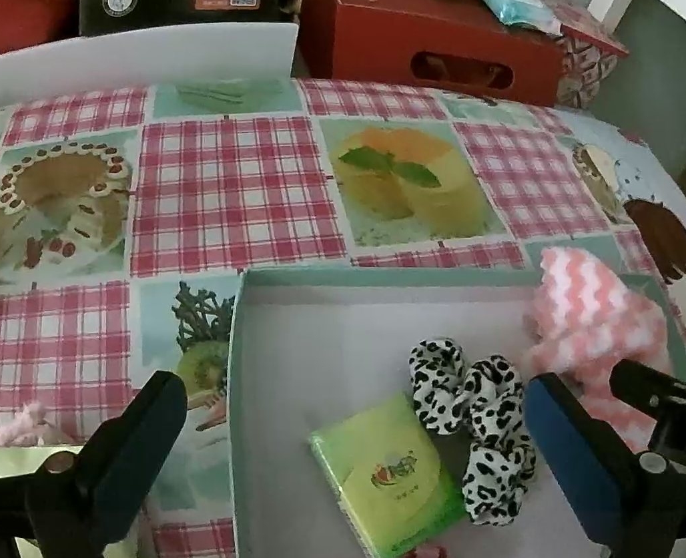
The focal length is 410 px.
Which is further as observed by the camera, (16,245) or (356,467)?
(16,245)

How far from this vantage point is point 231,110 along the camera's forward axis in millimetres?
278

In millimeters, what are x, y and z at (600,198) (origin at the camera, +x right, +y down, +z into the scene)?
(245, -74, 330)

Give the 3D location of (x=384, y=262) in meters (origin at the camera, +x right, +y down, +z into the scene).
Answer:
(0.024, -0.010, 0.240)

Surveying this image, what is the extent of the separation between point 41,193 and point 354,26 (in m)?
0.325

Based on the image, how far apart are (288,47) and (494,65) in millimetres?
267

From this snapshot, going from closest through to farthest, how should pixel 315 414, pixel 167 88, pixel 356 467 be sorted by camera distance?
pixel 356 467 < pixel 315 414 < pixel 167 88

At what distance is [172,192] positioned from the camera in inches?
9.25

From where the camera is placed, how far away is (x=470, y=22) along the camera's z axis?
397mm

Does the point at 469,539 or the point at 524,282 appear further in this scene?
the point at 524,282

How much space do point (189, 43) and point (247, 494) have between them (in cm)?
33.8

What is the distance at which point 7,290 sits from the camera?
0.584 ft

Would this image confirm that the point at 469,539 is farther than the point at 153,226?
No

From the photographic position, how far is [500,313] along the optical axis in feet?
0.747

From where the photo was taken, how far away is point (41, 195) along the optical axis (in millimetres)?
212

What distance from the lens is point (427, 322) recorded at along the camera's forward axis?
21.8 centimetres

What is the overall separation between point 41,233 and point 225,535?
0.198 meters

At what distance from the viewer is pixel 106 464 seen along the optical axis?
70 millimetres

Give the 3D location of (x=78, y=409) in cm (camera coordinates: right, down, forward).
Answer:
(-12.7, 6.4, 16.0)

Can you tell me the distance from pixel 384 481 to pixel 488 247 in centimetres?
17.3

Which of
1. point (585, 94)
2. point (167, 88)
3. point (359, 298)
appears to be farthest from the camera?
point (585, 94)

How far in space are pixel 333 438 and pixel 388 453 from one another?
23mm

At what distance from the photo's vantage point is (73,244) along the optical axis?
0.202 meters
